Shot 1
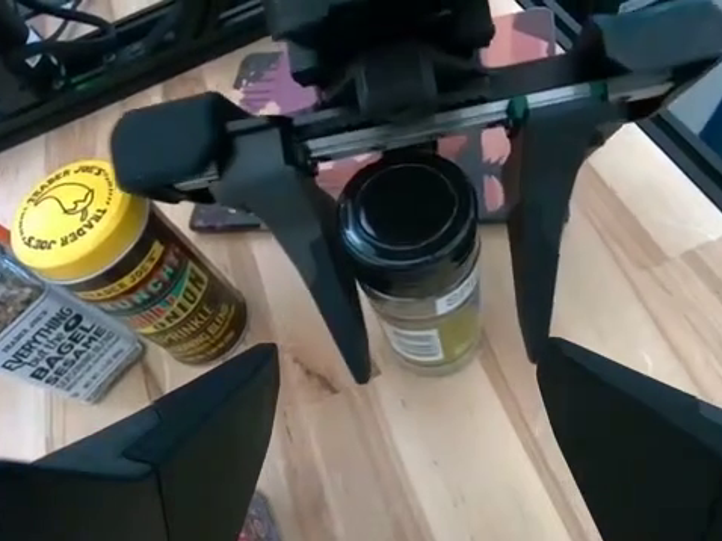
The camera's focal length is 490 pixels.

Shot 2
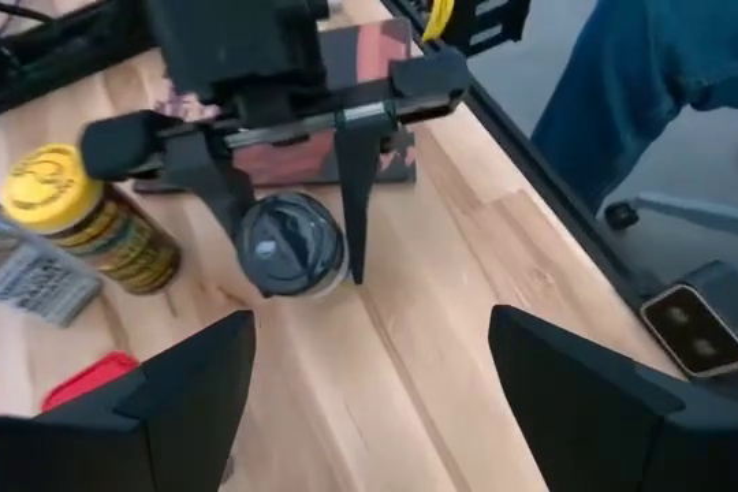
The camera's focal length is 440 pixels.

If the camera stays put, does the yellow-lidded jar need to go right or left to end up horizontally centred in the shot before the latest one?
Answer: Right.
